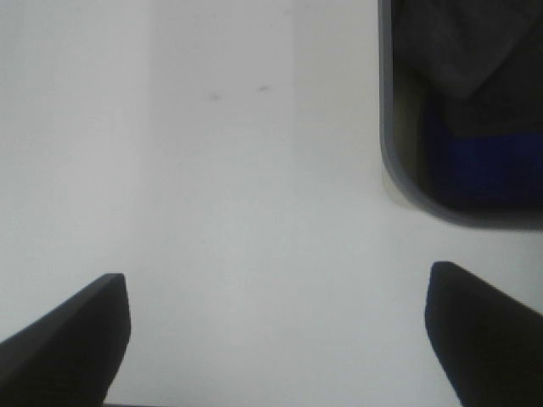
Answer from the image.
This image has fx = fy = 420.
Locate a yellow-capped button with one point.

no yellow-capped button in view

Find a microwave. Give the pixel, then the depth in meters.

not in the image

